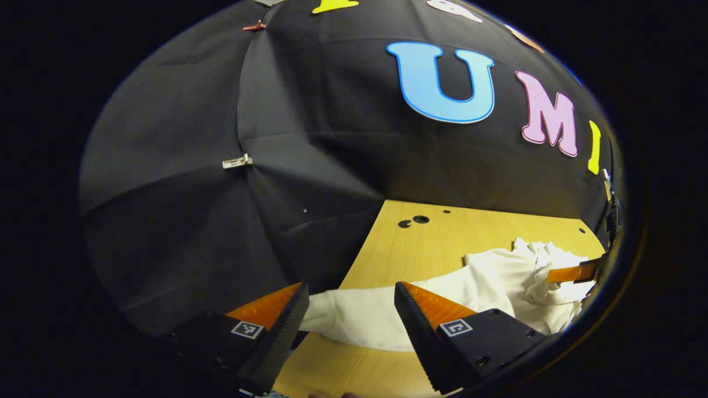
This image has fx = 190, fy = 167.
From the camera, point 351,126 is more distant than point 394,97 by 0.077 m.
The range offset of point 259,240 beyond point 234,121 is 0.095 m.
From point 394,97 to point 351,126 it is 0.165 m.
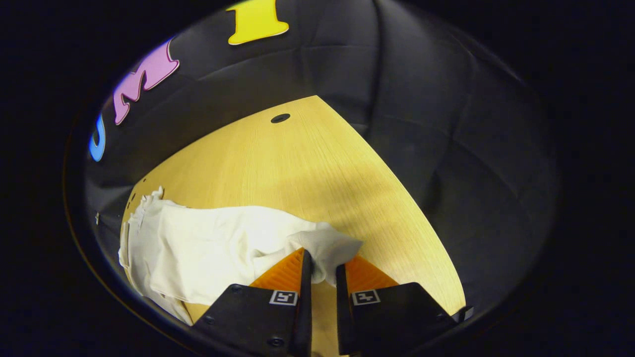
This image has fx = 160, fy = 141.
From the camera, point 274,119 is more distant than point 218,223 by 0.192 m.
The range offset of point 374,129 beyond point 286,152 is 0.263 m.
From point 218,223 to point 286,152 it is 0.167 m.
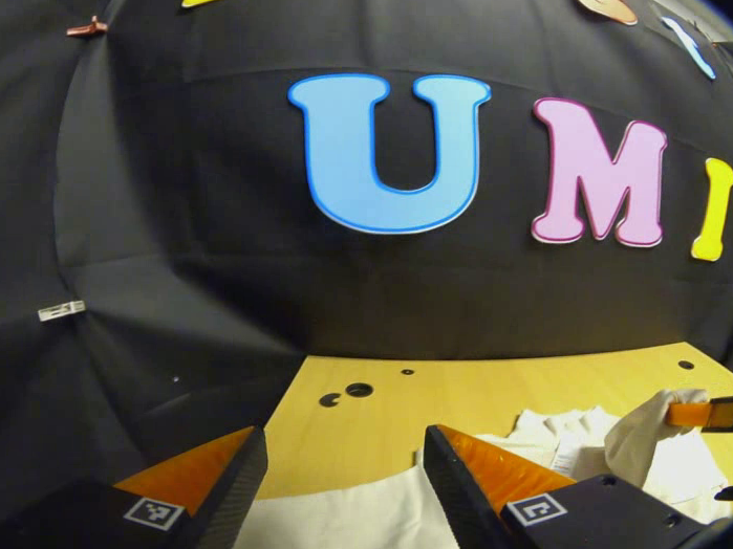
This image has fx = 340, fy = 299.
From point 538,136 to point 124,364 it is 0.911 m.
